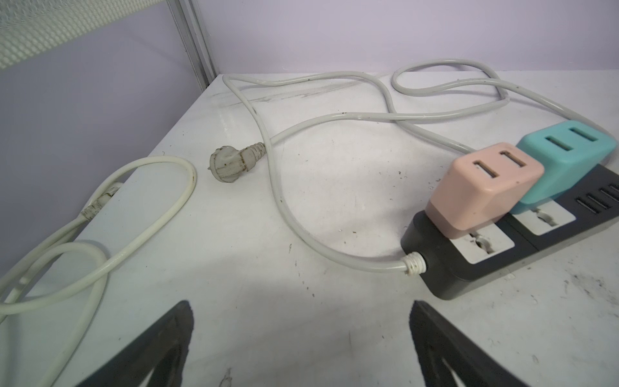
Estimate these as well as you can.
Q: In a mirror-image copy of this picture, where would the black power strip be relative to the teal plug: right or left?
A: Right.
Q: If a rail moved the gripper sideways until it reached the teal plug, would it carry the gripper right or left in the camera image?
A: Right.
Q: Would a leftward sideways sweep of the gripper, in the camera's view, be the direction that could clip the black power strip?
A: No.
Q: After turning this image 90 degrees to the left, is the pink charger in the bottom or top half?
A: Top.
